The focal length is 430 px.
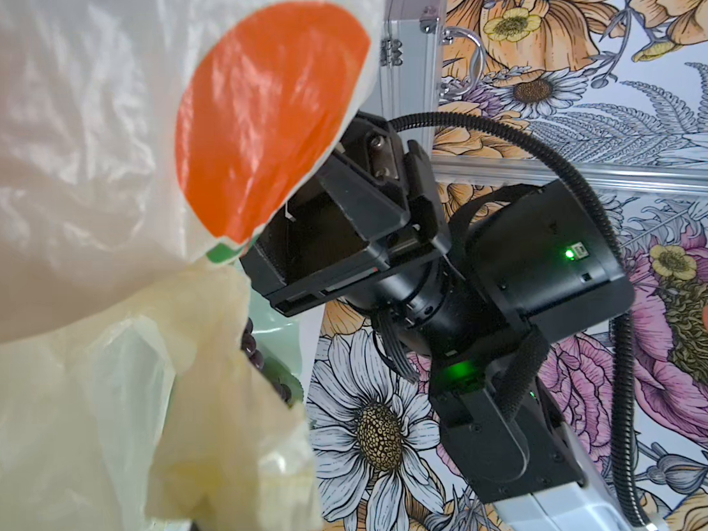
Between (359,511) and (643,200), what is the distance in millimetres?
735

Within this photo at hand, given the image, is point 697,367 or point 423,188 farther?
point 697,367

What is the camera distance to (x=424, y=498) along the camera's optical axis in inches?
32.51

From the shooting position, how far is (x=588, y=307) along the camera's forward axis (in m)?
0.264

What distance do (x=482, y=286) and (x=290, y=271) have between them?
114mm

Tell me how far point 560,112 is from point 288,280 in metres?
0.737

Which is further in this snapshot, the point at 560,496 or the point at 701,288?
the point at 701,288

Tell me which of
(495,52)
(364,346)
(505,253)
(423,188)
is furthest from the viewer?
(364,346)

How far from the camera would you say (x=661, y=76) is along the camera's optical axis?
72.5 cm

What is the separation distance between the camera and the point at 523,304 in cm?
26.8

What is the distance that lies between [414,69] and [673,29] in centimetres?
40.0

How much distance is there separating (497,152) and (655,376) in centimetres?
42.4

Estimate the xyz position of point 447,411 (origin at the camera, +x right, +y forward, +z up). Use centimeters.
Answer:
(5.0, 28.5, -7.9)

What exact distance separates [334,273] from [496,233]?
101 millimetres

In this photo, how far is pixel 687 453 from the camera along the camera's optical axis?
824 mm

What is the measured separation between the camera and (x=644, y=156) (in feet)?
2.960

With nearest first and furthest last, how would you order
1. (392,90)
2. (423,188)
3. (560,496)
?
(423,188)
(560,496)
(392,90)

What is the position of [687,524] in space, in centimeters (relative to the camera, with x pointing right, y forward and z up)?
(44.9, 79.9, -33.8)

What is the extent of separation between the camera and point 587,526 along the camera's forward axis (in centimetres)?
30.4

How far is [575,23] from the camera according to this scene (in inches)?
25.24

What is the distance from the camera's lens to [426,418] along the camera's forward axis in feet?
2.819

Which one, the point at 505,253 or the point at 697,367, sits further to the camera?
the point at 697,367

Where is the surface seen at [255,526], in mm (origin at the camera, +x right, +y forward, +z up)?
(-16, 71, -39)
